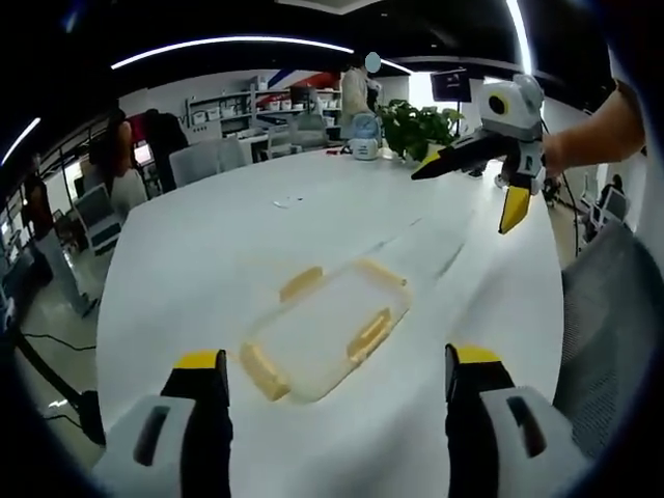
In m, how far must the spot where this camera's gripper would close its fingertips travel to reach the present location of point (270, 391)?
0.096

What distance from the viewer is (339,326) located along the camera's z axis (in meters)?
0.226

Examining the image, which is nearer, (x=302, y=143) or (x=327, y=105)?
(x=302, y=143)

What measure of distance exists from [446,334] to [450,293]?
6.9 centimetres

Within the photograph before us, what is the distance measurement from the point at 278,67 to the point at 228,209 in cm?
513.3

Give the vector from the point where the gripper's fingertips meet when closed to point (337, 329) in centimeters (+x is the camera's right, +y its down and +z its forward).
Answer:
(0.4, 3.5, 9.8)

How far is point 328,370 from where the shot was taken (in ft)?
0.598

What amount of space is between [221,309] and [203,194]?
1.914 ft

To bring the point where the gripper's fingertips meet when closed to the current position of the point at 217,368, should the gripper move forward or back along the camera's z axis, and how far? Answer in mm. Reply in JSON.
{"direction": "back", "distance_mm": 48}

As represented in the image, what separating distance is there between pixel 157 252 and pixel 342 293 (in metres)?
0.408

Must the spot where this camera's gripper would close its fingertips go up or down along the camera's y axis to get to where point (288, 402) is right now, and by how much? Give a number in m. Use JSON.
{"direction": "down", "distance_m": 0.084}

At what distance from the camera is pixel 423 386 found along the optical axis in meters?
0.161

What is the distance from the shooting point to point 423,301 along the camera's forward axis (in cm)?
24.8

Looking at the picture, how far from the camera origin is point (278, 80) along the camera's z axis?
12.659ft

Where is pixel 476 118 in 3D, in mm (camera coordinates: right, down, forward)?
(3481, -3211, 3891)

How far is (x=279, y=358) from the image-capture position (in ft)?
0.631

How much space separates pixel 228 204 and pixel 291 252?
1.039 feet

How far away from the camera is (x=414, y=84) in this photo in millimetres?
4423

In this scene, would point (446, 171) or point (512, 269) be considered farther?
point (512, 269)

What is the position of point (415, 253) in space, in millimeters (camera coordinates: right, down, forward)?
(125, 8, 331)

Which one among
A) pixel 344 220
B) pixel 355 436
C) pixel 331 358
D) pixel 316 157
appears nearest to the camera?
pixel 355 436

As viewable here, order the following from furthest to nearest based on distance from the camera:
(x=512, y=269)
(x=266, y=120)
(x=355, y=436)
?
1. (x=266, y=120)
2. (x=512, y=269)
3. (x=355, y=436)

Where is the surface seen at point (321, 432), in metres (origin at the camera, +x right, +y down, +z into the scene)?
(-0.012, 0.150, 0.132)

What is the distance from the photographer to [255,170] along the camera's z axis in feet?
2.793

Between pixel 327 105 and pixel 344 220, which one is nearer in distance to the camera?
pixel 344 220

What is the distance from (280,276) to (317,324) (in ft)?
0.323

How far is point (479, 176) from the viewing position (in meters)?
0.771
